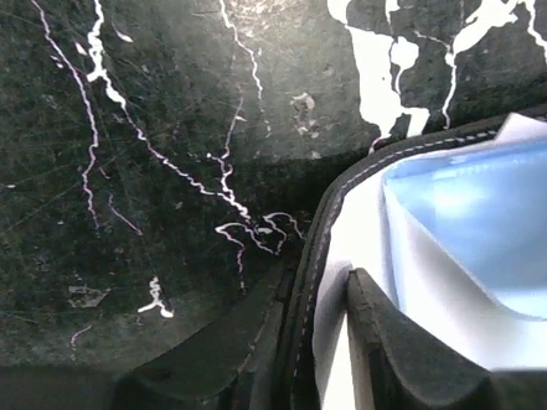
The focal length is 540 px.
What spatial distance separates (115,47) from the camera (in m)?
0.11

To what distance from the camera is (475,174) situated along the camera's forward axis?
0.15 metres

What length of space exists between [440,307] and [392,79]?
0.07m

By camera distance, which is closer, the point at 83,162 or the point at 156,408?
the point at 156,408

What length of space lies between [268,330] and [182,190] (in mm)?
44

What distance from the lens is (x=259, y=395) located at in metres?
0.10

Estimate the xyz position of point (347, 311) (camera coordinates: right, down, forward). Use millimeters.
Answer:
(19, 26, 132)

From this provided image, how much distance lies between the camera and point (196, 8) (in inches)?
4.35

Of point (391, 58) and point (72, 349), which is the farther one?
point (72, 349)

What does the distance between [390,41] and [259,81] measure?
33 mm

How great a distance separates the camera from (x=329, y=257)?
0.14 m

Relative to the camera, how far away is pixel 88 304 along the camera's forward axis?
0.471ft

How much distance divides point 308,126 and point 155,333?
0.07 metres

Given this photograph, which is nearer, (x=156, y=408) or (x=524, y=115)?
(x=156, y=408)

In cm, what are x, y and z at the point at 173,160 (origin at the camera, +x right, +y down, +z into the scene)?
(-2.3, -1.0, 12.8)

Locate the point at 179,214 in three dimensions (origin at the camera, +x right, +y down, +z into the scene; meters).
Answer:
(-0.023, 0.003, 0.137)

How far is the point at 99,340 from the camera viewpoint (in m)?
0.15

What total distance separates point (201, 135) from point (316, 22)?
1.44 inches

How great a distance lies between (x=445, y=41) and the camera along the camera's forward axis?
132mm

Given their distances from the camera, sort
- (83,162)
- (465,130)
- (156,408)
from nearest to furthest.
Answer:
1. (156,408)
2. (83,162)
3. (465,130)

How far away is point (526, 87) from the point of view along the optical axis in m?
0.15

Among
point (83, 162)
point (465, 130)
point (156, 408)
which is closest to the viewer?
point (156, 408)

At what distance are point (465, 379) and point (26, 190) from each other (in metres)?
0.10
